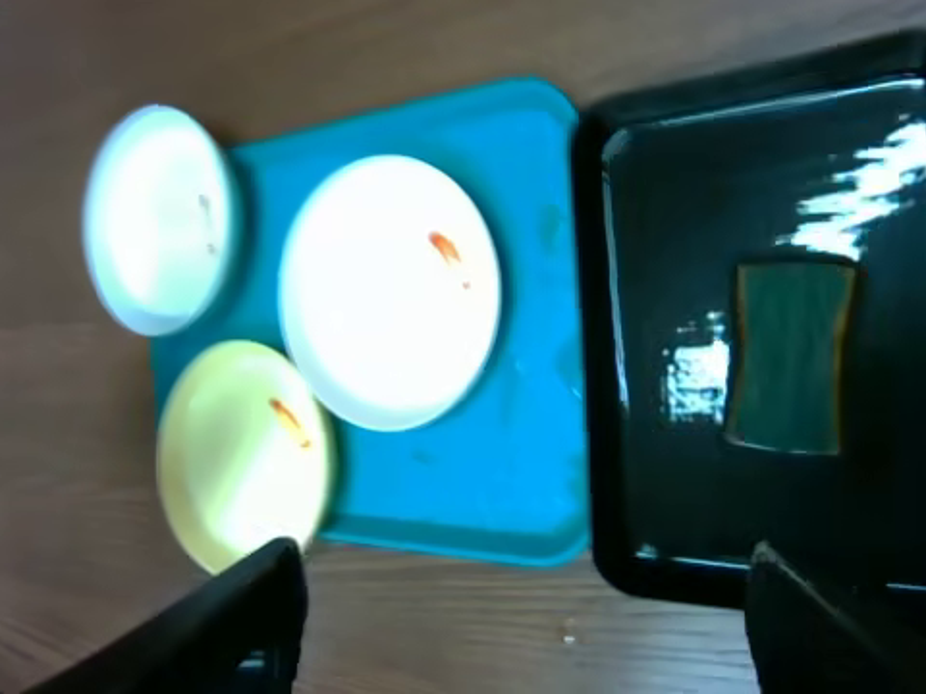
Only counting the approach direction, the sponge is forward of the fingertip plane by 21.0 centimetres.
